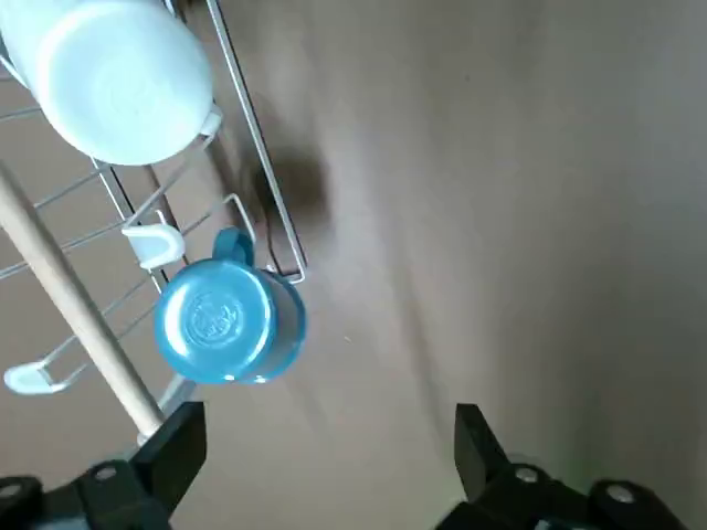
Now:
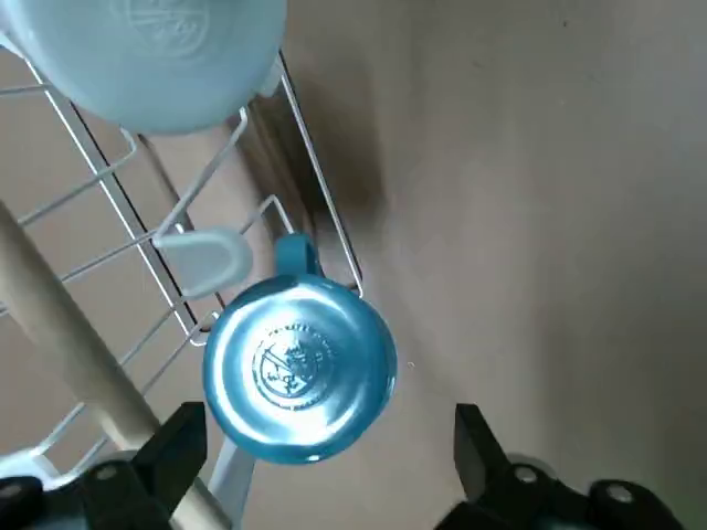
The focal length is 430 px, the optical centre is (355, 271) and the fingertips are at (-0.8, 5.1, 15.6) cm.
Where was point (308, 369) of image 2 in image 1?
[226, 322]
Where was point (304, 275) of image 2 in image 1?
[228, 260]
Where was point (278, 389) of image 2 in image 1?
[202, 336]
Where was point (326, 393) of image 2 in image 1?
[237, 338]
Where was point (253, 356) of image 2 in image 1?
[187, 311]
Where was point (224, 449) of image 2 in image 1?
[175, 379]
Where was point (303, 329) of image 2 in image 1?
[224, 296]
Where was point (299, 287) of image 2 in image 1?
[223, 268]
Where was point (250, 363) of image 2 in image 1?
[184, 316]
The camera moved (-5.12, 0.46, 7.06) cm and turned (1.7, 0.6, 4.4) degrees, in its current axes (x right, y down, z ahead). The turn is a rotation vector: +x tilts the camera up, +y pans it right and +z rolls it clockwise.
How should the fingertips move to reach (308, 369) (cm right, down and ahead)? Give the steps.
Same point in image 1: (226, 322)
Lens distortion: small
Without the rotation = (226, 322) rotated by (-1.7, -0.6, -4.4) degrees = (225, 345)
Parallax in x = 225 - 308 = -83 px
Pixels from centre = 225 - 355 = -130 px
Depth = (focal length × move right - pixels from centre × move ahead) / parallax = (430 × (-5.12) - (-130) × 7.06) / (-83) = (-2201.6 - (-917.8)) / (-83) = -1283.8 / (-83) = 15.5 cm
Right of the camera = (x - centre x) × depth / focal length = (308 - 355) × 15.5 / 430 = -1.7 cm
Down from the camera = (y - centre y) × depth / focal length = (369 - 271) × 15.5 / 430 = 3.5 cm
Offset = (right, down, depth) - fingertips = (-1.7, 3.5, 15.5) - (-0.8, 5.1, 15.6) = (-0.9, -1.6, -0.1) cm
Would the fingertips close on that exact spot? maybe
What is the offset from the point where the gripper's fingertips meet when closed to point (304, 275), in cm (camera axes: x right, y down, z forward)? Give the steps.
Same point in image 1: (228, 260)
Lens distortion: small
Without the rotation = (228, 260) rotated by (-1.7, -0.6, -4.4) degrees = (223, 283)
Parallax in x = 223 - 304 = -81 px
Pixels from centre = 223 - 355 = -132 px
Depth = (focal length × move right - pixels from centre × move ahead) / parallax = (430 × (-5.12) - (-132) × 7.06) / (-81) = (-2201.6 - (-931.92)) / (-81) = -1269.68 / (-81) = 15.7 cm
Right of the camera = (x - centre x) × depth / focal length = (304 - 355) × 15.7 / 430 = -1.9 cm
Down from the camera = (y - centre y) × depth / focal length = (275 - 271) × 15.7 / 430 = 0.1 cm
Offset = (right, down, depth) - fingertips = (-1.9, 0.1, 15.7) - (-0.8, 5.1, 15.6) = (-1.1, -5.0, 0.1) cm
Would the fingertips close on that exact spot? no
